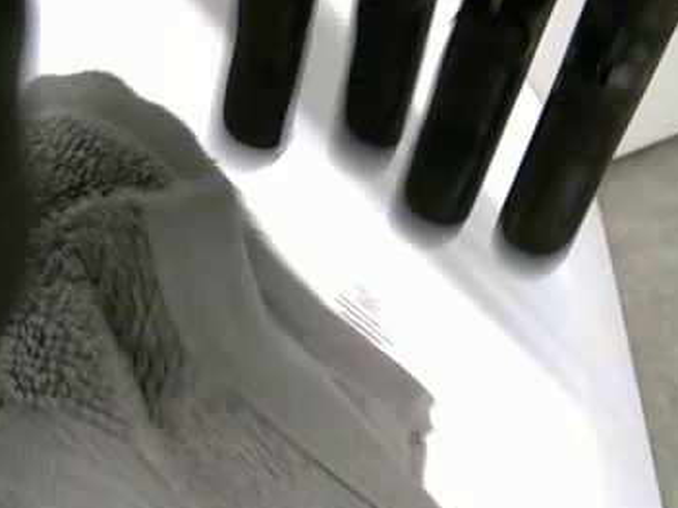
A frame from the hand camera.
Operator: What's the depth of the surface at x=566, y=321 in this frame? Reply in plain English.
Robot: 23.8 in.
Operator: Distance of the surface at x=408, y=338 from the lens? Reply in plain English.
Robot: 14.5 in, roughly.
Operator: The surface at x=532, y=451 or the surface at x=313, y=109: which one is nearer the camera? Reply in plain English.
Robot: The nearer one is the surface at x=313, y=109.
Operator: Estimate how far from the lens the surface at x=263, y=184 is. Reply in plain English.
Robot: I'd say 11.9 in.
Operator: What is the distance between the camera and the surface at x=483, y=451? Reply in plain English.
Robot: Depth: 15.8 in.
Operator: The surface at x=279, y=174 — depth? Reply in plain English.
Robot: The depth is 12.3 in.
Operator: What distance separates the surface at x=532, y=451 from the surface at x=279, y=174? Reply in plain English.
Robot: Roughly 9.8 in in a straight line.
